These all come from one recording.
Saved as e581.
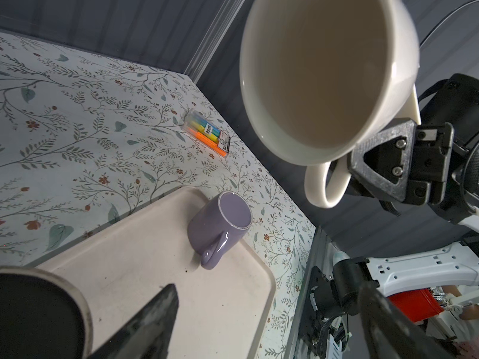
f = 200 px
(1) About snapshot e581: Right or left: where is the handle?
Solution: right
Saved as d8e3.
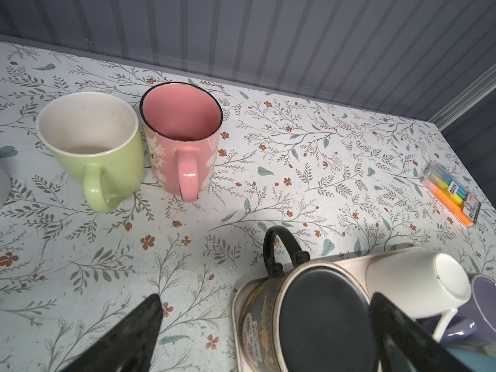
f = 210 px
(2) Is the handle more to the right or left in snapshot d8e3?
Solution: left
